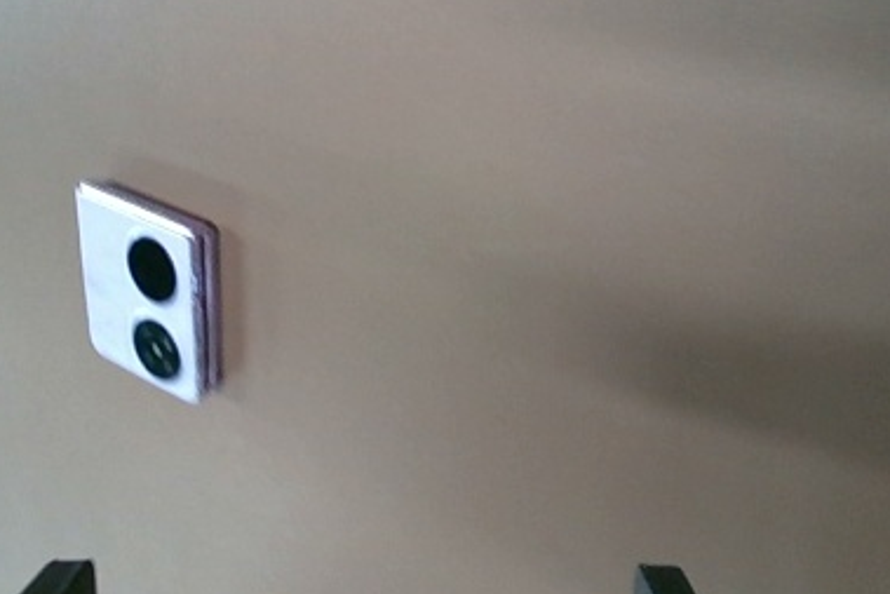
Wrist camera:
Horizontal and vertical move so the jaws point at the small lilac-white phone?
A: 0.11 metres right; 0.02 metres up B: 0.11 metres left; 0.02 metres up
B: 0.11 metres left; 0.02 metres up
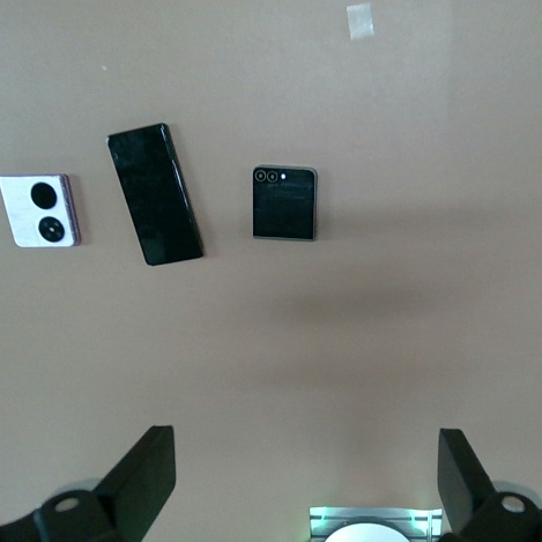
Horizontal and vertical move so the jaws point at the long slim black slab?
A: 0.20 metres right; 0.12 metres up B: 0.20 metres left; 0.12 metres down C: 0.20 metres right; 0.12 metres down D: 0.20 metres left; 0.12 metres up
D: 0.20 metres left; 0.12 metres up
